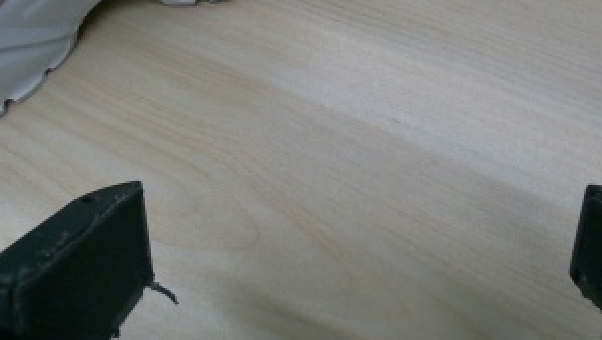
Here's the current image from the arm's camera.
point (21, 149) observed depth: 147mm.
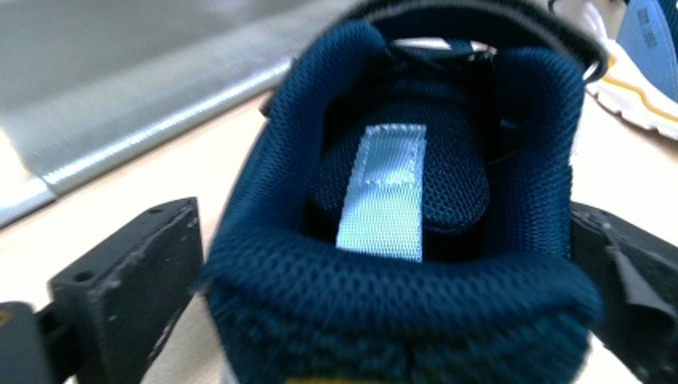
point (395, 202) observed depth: 84mm.
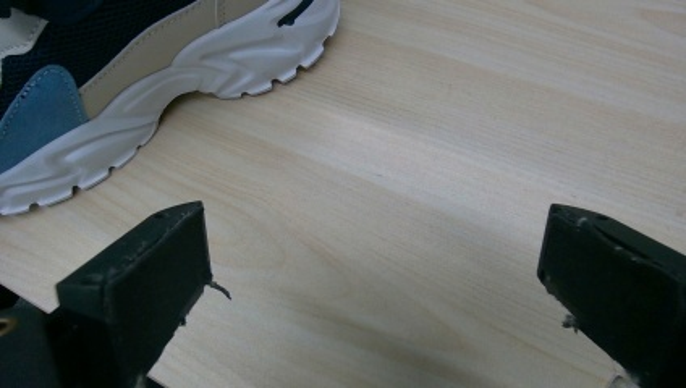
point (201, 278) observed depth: 83mm.
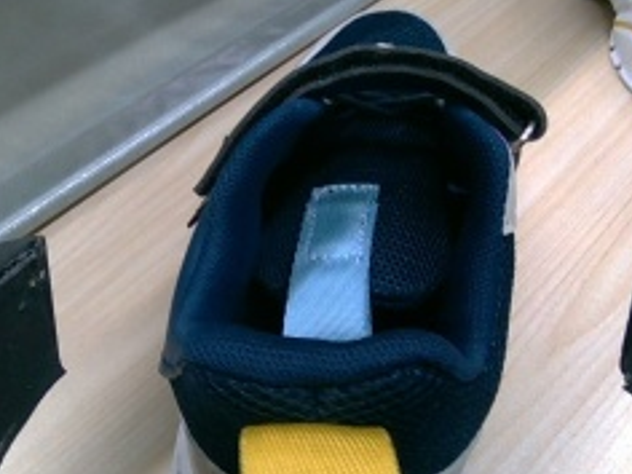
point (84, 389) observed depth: 189mm.
